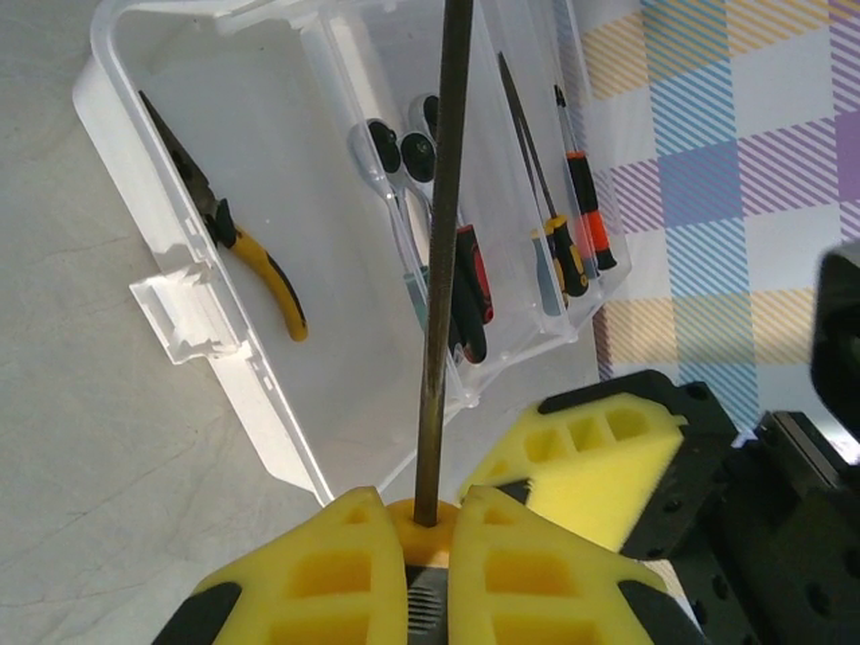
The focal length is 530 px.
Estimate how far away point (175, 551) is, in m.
0.288
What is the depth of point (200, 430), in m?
0.300
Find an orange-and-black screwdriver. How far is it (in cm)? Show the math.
Location: (578, 161)
Opposite edges: (556, 85), (607, 269)
Span in the image = sqrt((607 - 556)^2 + (269 - 85)^2) = 191 px
Physical span ≈ 14.5 cm
Depth = focal length * physical span / span in the image = 530 * 14.5 / 191 = 40.2 cm
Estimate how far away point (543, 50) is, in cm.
37.2
